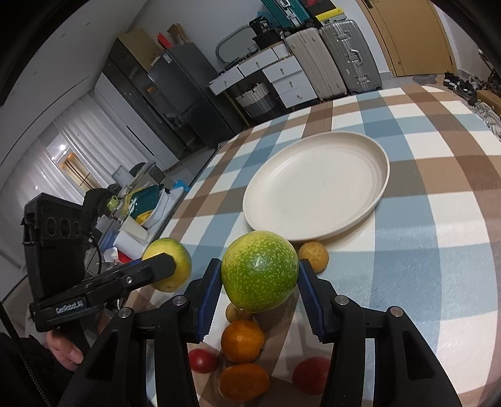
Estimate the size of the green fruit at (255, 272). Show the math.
Actual span ≈ 4.6 cm
Opposite edges: (223, 284), (297, 257)
Span in pixels = √((297 - 223)² + (284 - 257)²) = 79 px
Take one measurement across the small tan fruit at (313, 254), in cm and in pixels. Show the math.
Actual span ≈ 2.9 cm
Opposite edges: (302, 245), (327, 265)
Span in pixels = √((327 - 302)² + (265 - 245)²) = 32 px
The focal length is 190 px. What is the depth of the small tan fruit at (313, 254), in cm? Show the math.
Depth = focal length × actual span / span in pixels = 190 × 2.9 / 32 = 17.2 cm
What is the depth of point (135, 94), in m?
1.959
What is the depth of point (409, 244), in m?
0.134
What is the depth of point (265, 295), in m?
0.095
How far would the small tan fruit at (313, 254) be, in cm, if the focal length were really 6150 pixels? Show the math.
Depth = focal length × actual span / span in pixels = 6150 × 2.9 / 32 = 557.3 cm
